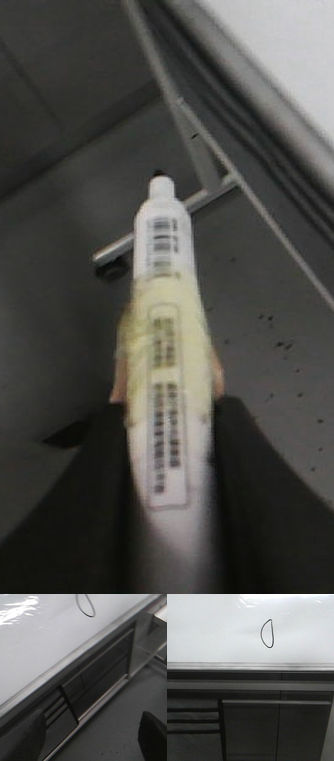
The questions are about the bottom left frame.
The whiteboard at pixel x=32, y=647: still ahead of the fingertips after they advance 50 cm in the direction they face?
no

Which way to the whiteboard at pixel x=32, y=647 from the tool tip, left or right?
Confirmed: left.

